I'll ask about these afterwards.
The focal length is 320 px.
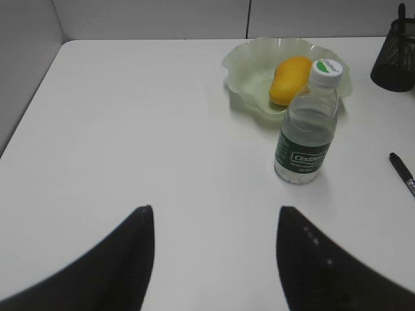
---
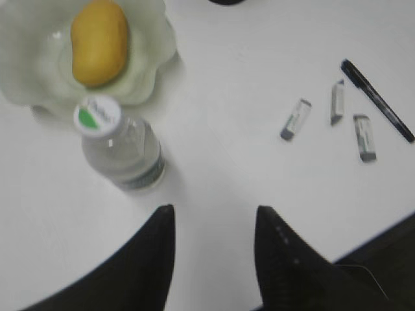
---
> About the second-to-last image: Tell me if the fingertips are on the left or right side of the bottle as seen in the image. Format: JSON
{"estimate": "left"}
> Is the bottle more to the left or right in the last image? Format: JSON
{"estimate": "left"}
